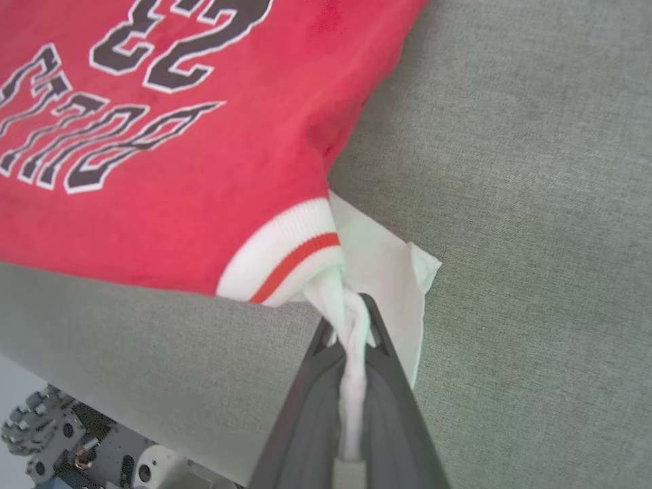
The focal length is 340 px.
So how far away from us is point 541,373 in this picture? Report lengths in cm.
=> 15.2 centimeters
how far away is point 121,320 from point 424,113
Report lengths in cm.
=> 23.8 centimeters
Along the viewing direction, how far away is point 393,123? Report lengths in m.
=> 0.176 meters
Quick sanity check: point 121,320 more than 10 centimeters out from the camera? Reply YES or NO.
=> YES
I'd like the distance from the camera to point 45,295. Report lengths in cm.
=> 26.8 centimeters
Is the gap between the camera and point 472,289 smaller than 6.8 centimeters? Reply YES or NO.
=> NO
